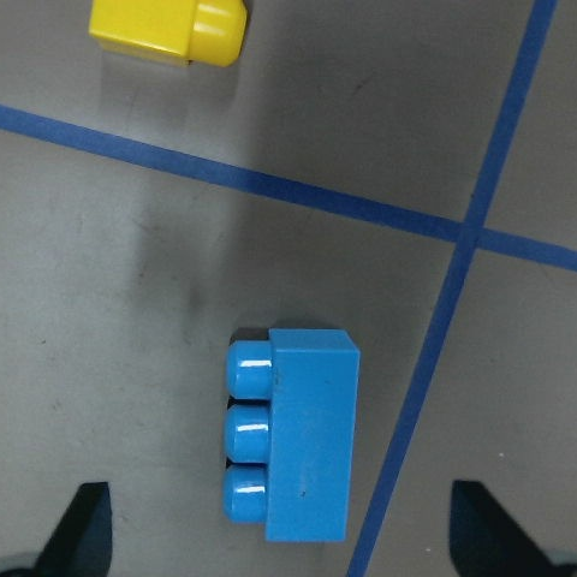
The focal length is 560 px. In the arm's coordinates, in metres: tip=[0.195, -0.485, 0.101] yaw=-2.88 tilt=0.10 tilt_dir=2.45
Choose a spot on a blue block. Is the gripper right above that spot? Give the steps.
Blue block: at (291, 451)
Where the gripper would land: (259, 384)
Offset right in the image ≈ 0.014 m
Offset up in the image ≈ -0.032 m
Image right, in the arm's axes = (cos(yaw), sin(yaw)) = (cos(-2.88), sin(-2.88)) = (-0.966, -0.259)
Image up, in the arm's axes = (-sin(yaw), cos(yaw)) = (0.259, -0.966)
Move = offset right × image right + offset up × image up = 0.014 × (-0.966, -0.259) + (-0.032) × (0.259, -0.966) = (-0.022, 0.027) m
Goal = tip + move = (0.195, -0.485) + (-0.022, 0.027) = (0.173, -0.458) m
Length of the move = √((-0.022)² + 0.027²) = 0.035 m
Lined up (within 0.02 m)? 0.035 ≥ 0.02, so no
